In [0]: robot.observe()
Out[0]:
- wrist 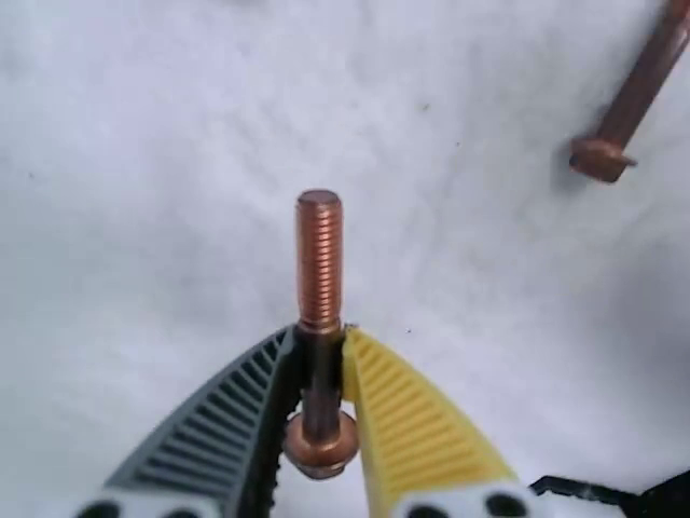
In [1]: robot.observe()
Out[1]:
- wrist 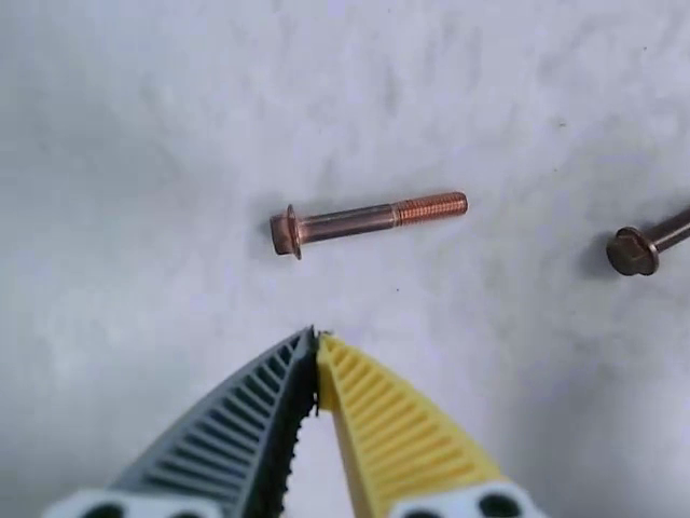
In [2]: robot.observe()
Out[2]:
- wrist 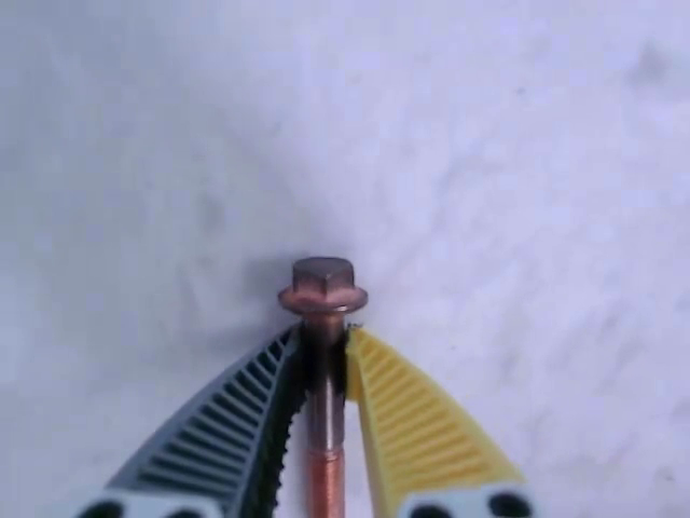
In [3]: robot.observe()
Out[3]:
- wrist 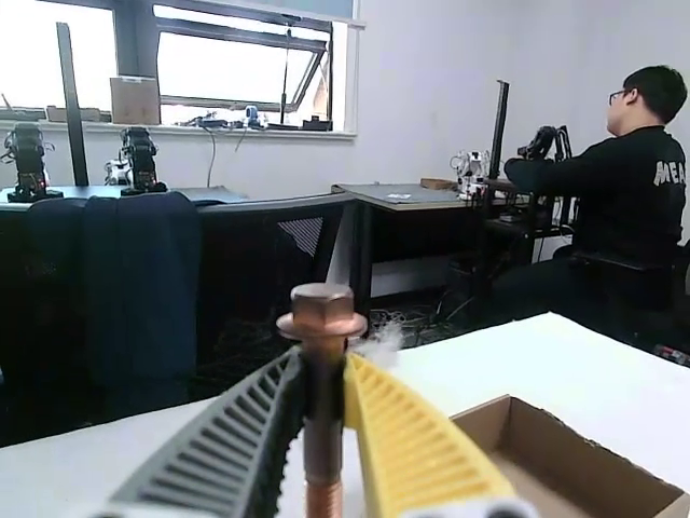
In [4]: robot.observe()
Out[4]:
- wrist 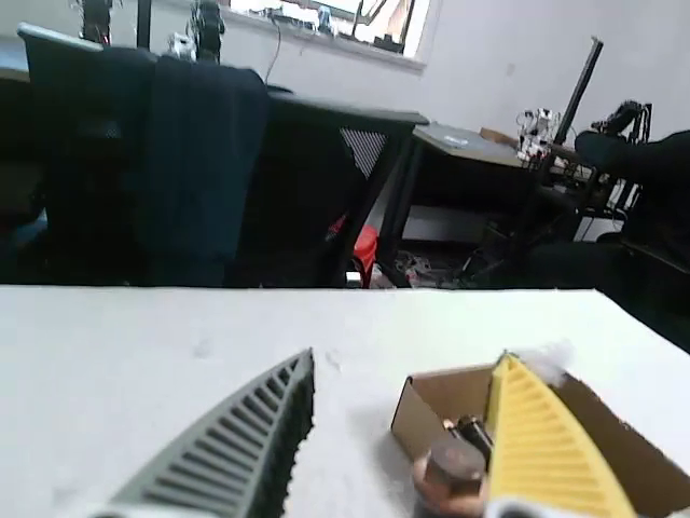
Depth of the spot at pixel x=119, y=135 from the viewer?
~62.4 centimetres
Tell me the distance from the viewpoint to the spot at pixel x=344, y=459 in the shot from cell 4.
~39.3 centimetres
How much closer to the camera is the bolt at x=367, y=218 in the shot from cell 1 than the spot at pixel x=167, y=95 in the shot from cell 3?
196.5 centimetres
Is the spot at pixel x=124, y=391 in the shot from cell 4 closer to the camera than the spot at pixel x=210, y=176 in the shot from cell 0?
no
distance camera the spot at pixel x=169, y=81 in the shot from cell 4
~57.0 centimetres
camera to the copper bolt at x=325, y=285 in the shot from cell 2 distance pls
~11.0 centimetres
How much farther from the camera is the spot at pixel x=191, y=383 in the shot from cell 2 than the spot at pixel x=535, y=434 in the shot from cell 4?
2.8 centimetres
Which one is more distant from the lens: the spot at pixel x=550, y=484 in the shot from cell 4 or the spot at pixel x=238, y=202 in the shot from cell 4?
the spot at pixel x=238, y=202 in the shot from cell 4
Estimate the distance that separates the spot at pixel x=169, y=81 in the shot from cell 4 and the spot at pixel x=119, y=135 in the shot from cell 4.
~11.1 centimetres
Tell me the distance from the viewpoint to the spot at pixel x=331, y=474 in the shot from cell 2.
~12.2 centimetres
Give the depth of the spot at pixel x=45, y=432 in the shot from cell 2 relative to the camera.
~11.8 centimetres
